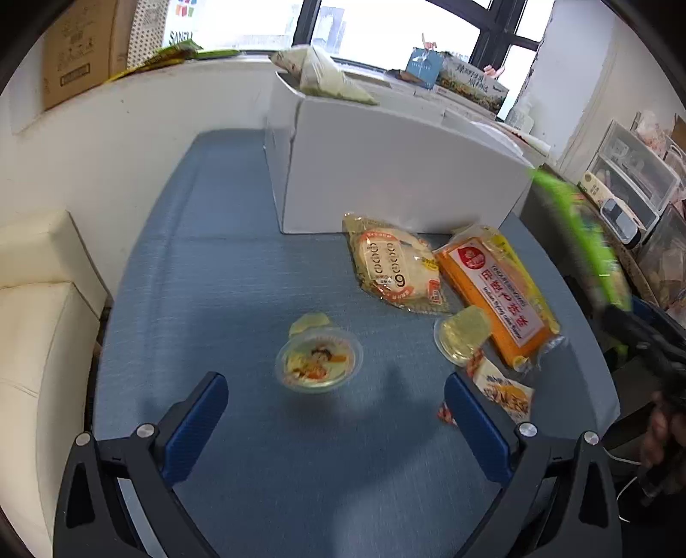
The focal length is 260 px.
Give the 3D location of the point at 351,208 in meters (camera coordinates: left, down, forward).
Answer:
(-0.012, -0.077, 0.220)

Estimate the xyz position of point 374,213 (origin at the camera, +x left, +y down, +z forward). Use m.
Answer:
(-0.033, -0.077, 0.232)

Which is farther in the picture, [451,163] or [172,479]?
[451,163]

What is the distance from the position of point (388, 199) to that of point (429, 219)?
6.2cm

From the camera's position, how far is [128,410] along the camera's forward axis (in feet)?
0.358

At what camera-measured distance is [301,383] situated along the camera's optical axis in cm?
14.1

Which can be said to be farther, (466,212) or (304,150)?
(466,212)

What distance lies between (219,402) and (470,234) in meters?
0.260

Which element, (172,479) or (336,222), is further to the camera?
(336,222)

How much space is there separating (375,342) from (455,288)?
103 mm

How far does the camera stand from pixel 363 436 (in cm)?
13.9

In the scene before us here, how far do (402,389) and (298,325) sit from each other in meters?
0.079

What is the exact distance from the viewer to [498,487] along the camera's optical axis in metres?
0.126

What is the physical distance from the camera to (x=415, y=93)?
375 mm

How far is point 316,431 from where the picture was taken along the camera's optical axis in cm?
13.6

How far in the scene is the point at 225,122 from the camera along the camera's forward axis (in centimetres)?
35.9

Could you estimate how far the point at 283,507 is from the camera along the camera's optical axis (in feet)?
0.342

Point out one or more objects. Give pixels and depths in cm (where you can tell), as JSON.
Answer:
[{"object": "white box", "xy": [399, 172], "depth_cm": 19.9}, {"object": "small packet", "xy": [506, 391], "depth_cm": 15.4}, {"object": "bag", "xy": [326, 73], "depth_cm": 16.7}, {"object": "cream sofa", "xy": [34, 322]}, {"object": "jelly cup", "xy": [320, 363], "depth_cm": 13.5}, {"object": "cracker pack", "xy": [395, 271], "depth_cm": 19.9}]
